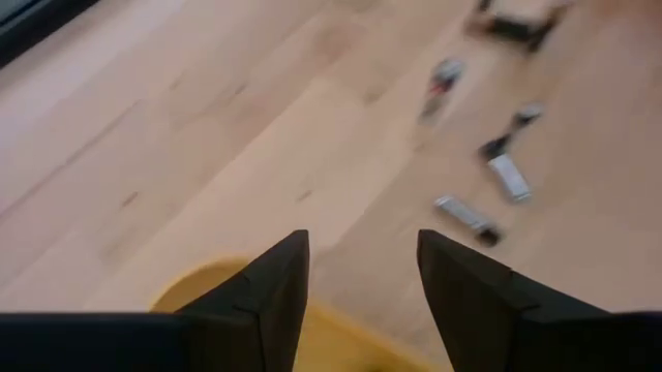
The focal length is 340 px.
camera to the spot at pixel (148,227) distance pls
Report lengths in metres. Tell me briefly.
About 0.221 m from the camera.

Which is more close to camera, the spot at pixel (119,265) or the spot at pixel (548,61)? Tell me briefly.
The spot at pixel (119,265), I think.

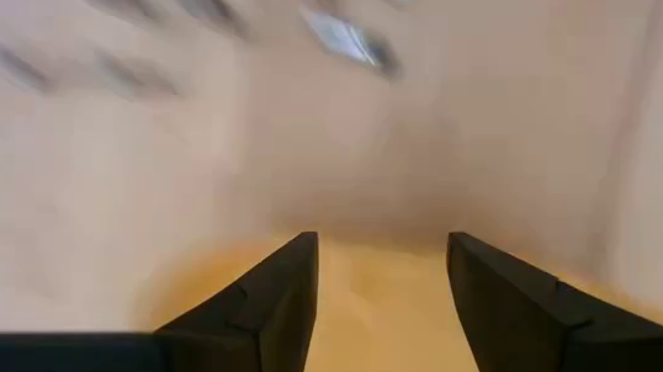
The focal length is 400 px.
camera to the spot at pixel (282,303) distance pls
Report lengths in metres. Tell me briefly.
About 0.068 m from the camera.

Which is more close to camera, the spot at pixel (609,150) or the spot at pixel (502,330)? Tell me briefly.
The spot at pixel (502,330), I think.

